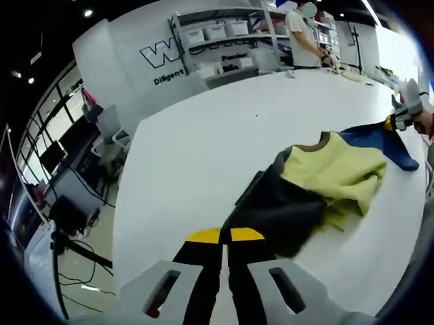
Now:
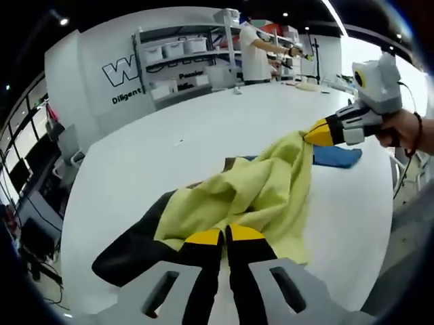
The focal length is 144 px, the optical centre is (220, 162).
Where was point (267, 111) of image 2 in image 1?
[326, 97]
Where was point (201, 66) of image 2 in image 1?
[243, 49]
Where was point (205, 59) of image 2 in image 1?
[247, 42]
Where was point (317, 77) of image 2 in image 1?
[358, 67]
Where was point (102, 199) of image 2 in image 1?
[175, 170]
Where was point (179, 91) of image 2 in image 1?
[224, 72]
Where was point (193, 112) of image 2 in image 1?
[254, 91]
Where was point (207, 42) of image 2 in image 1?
[248, 26]
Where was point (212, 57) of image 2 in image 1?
[253, 41]
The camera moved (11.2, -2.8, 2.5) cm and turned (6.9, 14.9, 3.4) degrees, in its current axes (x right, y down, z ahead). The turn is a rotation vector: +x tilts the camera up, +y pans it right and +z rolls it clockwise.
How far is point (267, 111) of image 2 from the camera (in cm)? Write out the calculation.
In image 1: (326, 97)
Lens distortion: too large to triangulate
Depth by eye ~ 56.1 cm
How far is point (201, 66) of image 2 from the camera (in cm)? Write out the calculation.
In image 1: (243, 49)
Lens distortion: too large to triangulate
Depth by eye ~ 242.2 cm
